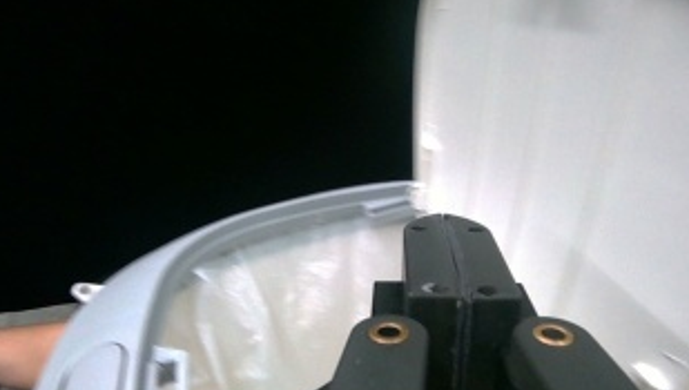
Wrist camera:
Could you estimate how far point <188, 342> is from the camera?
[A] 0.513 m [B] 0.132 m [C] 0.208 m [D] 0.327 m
[C]
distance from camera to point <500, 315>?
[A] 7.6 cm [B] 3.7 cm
[A]
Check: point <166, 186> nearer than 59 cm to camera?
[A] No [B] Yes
[A]
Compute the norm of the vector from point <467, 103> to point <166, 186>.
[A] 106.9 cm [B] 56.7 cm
[A]
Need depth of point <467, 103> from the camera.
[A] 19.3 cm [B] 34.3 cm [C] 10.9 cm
[A]
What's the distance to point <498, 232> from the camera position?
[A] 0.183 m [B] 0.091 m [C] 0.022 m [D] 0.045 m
[A]
